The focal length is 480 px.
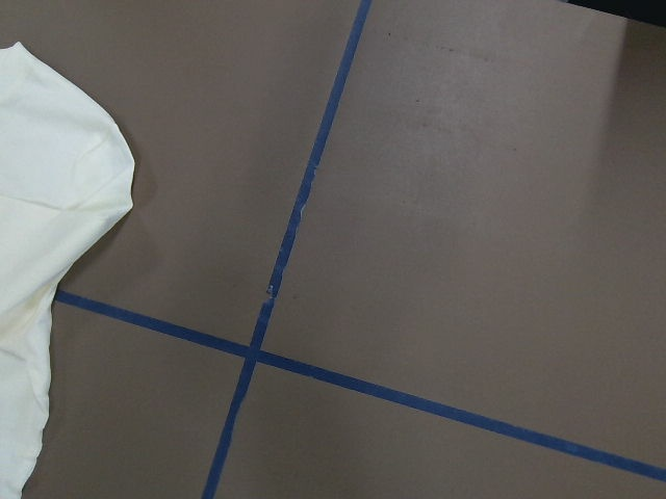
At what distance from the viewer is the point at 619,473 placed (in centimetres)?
39.9

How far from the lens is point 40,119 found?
0.455 meters

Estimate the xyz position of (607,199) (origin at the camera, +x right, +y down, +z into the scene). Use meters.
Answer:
(0.246, -0.044, 0.434)

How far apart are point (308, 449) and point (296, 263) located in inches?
6.25

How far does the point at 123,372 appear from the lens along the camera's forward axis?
0.418 meters

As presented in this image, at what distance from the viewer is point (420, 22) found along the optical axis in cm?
46.3

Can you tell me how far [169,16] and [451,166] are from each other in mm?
310

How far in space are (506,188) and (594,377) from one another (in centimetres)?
18.0

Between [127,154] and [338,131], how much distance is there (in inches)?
7.74

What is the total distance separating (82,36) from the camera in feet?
1.533

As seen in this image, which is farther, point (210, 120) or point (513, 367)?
point (210, 120)

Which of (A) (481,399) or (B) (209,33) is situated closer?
(A) (481,399)

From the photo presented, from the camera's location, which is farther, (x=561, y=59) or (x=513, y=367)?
(x=561, y=59)

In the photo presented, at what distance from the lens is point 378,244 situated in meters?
0.431

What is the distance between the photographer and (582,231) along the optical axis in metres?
0.430

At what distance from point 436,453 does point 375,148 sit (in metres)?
0.273

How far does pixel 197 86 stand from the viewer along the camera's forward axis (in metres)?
0.457

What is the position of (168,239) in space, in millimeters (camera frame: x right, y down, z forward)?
(-150, -8, 435)

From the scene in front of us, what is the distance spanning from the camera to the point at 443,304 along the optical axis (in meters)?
0.422

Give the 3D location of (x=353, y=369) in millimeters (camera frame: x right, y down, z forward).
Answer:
(16, 105, 415)

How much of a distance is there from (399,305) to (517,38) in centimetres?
27.9
